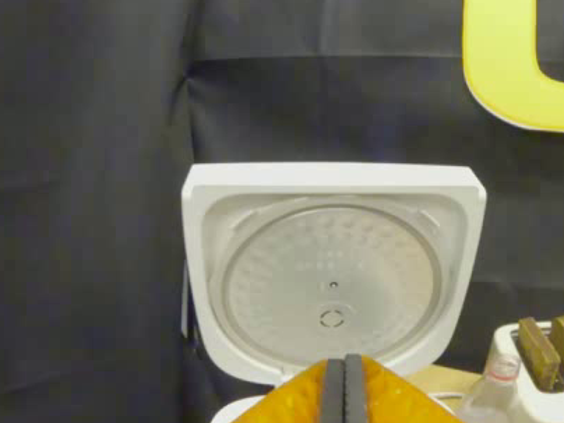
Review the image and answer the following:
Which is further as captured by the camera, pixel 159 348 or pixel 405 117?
pixel 159 348

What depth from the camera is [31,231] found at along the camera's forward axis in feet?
2.294

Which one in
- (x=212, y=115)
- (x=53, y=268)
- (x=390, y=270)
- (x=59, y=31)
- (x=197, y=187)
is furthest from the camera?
(x=212, y=115)

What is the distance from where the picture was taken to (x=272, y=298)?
434mm

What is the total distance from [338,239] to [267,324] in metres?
0.133

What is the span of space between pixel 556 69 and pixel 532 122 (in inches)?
4.40

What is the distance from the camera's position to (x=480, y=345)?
742 millimetres

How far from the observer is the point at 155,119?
892mm

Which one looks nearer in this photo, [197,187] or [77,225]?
[197,187]

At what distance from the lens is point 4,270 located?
2.167 feet

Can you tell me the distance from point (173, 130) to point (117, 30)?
276 mm

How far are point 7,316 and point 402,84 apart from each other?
845 millimetres

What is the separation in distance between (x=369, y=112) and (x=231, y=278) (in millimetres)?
493

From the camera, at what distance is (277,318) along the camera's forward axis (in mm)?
445

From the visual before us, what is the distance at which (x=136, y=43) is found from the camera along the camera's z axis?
81.4cm

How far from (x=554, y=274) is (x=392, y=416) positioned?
2.269 feet

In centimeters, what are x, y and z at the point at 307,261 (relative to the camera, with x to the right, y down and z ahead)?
(2.3, 5.3, 41.1)

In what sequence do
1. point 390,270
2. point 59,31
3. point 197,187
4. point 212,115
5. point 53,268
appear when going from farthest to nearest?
point 212,115, point 53,268, point 59,31, point 390,270, point 197,187

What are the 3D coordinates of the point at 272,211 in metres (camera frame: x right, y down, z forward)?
(-0.008, 0.000, 0.381)

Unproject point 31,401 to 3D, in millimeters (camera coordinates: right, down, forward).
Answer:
(-498, 430, 700)

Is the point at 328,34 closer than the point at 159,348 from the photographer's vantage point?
Yes

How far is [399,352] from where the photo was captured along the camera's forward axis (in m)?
0.460

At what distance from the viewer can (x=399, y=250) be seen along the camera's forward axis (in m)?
0.402
